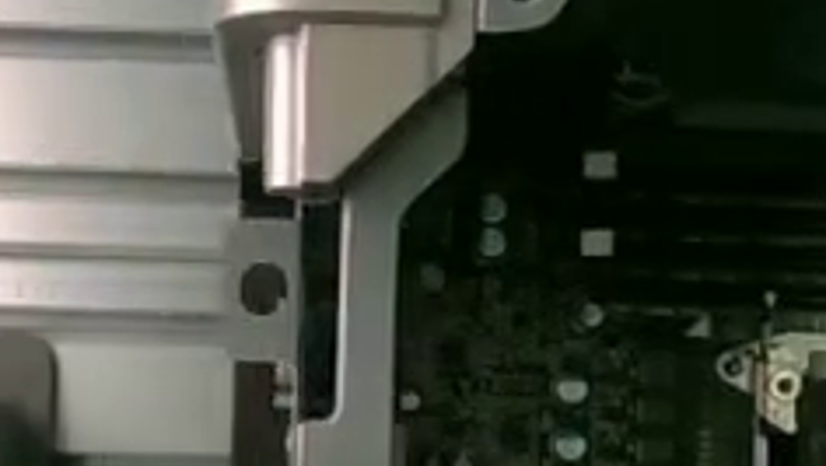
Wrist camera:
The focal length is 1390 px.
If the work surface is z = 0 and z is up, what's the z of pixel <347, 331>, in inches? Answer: 6
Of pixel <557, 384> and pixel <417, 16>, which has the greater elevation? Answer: pixel <417, 16>
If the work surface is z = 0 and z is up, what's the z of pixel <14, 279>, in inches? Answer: 0
